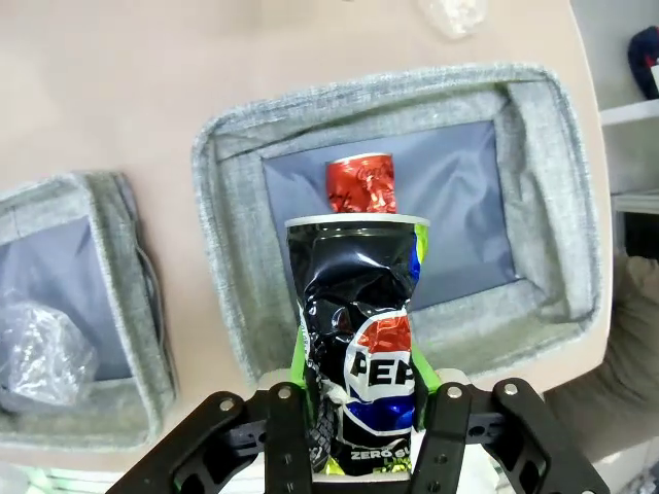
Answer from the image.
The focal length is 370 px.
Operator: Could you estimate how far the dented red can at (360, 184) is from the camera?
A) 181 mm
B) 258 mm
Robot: B
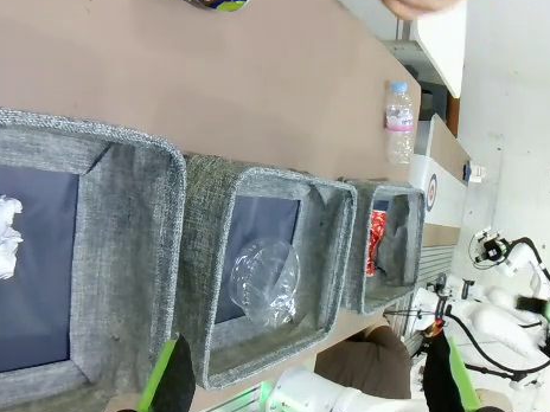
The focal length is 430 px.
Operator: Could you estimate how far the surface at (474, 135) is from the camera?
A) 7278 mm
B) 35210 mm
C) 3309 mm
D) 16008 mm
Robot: C
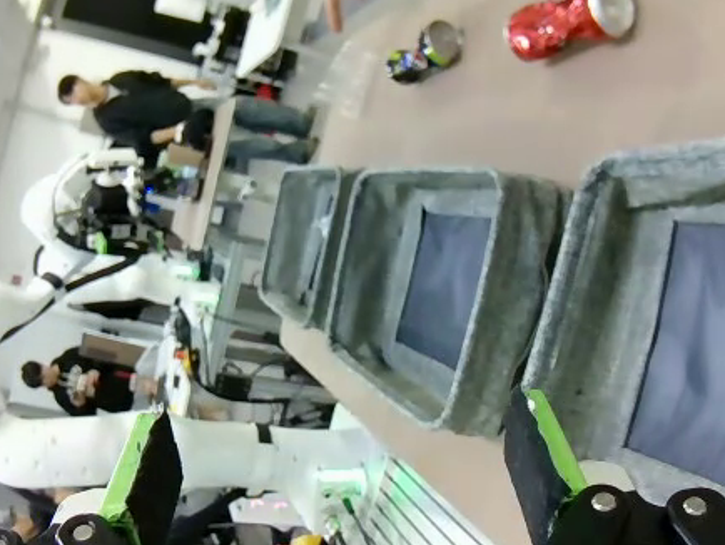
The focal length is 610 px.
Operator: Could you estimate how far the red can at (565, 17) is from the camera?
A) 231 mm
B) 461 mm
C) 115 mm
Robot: B
